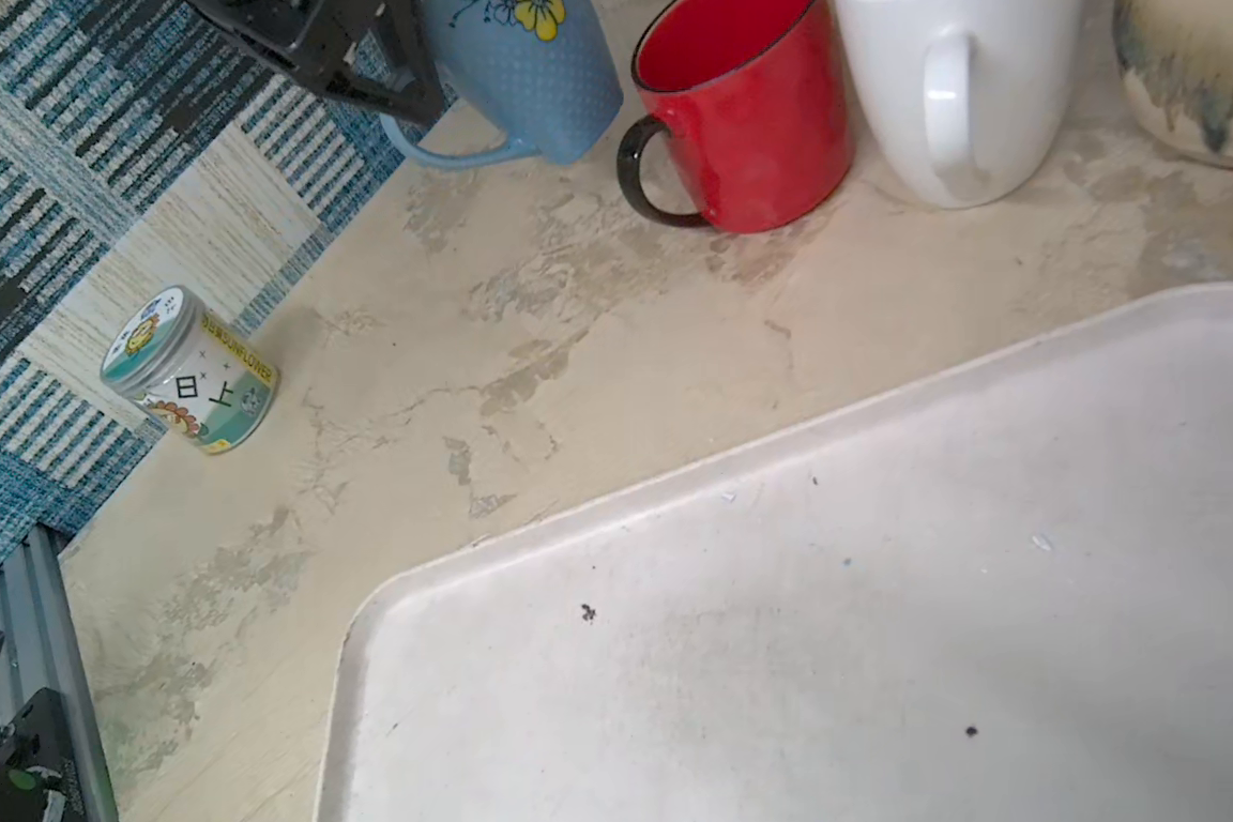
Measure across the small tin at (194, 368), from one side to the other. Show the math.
True size: about 7.6 cm
Edge pixels: (161, 420), (225, 323)
Size in the image = sqrt((225 - 161)^2 + (420 - 323)^2) = 116 px
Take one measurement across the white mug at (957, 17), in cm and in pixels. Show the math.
True size: about 8.1 cm
Edge pixels: (836, 10), (1079, 26)
Size in the image = sqrt((1079 - 836)^2 + (26 - 10)^2) = 244 px
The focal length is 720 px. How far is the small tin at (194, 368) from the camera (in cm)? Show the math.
Distance = focal length * true size / size in the image = 720 * 7.6 / 116 = 47.2 cm
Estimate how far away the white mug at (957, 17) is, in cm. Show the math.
Distance = focal length * true size / size in the image = 720 * 8.1 / 244 = 23.9 cm
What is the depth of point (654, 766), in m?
0.254
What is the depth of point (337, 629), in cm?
37.7
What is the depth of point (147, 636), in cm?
46.4
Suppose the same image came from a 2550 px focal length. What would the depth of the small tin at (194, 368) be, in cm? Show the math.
Distance = focal length * true size / size in the image = 2550 * 7.6 / 116 = 167.1 cm
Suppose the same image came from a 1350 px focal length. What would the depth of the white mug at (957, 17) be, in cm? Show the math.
Distance = focal length * true size / size in the image = 1350 * 8.1 / 244 = 44.8 cm
